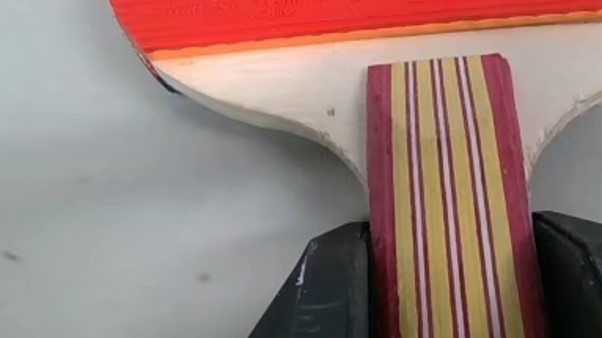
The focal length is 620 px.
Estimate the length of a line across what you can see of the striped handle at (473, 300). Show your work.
True size ≈ 2.3 cm
Edges: (382, 304), (539, 298)
Apparent size = √((539 - 382)² + (304 - 298)²) = 157 px
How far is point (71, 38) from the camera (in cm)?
13.1
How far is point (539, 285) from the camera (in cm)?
9.1
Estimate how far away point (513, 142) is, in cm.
10.4
